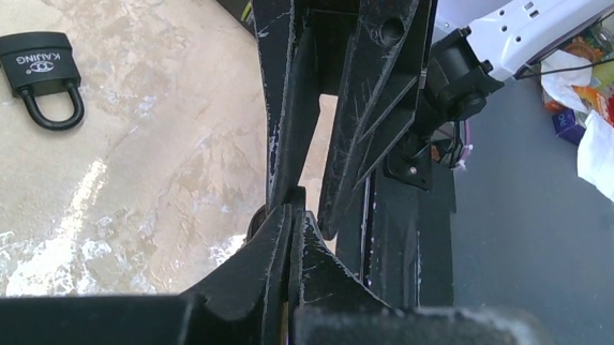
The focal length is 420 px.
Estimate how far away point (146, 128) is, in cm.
39.5
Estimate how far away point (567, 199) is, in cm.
68.5
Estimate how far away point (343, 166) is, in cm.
15.3
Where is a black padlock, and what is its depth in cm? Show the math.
Position in the image: (36, 64)
Edge pixels: (27, 33), (56, 129)
Apparent size = √((56 − 27)² + (129 − 33)²) = 100 px
Physical size ≈ 8.7 cm
Depth = focal length × physical size ÷ apparent size = 420 × 8.7 ÷ 100 = 36.5 cm
